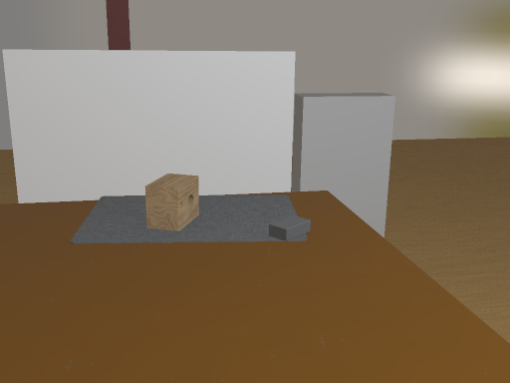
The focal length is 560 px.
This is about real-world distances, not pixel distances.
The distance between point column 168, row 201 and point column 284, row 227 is 20.2 cm.
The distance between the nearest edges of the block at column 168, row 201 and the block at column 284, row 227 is 15.2 cm.
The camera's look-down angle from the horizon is 16°.
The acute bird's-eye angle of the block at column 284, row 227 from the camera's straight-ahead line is 42°.
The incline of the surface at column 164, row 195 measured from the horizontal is 90°.
